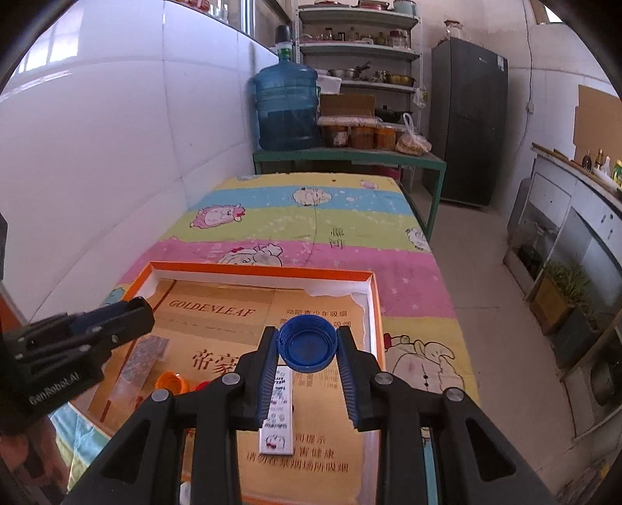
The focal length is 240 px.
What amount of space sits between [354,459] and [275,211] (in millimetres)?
427

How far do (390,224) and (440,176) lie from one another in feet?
2.221

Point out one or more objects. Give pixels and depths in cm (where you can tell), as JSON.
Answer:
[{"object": "white printed strip", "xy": [278, 422], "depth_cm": 15.5}, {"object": "dark fridge", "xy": [469, 124], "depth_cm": 128.0}, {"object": "foil-like strip", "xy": [142, 359], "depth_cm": 18.2}, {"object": "striped cartoon cloth", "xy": [311, 218], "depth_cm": 43.0}, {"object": "blue bottle cap", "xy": [307, 347], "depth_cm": 11.8}, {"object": "blue water jug", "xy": [288, 109]}]

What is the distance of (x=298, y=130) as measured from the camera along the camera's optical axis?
2.873 ft

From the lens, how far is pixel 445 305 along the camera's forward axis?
0.258 m

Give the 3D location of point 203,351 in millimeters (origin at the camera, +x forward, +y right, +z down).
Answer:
(212, -105, 80)

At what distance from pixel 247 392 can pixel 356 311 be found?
0.626 ft

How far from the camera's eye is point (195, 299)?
27.3cm

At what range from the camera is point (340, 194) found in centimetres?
52.0

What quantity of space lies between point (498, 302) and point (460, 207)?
115.7 cm

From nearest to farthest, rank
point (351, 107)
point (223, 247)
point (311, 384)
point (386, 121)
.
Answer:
point (311, 384) < point (223, 247) < point (351, 107) < point (386, 121)

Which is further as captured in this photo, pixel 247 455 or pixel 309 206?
pixel 309 206

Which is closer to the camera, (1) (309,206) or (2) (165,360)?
(2) (165,360)

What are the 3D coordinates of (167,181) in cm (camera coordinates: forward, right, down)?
(43.1, -31.0, -19.7)

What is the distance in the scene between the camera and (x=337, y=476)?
0.129 metres

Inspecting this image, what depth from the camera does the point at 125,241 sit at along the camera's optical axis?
1.086 feet

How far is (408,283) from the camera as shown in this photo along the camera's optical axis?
0.950 feet

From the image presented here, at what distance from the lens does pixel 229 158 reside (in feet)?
2.316
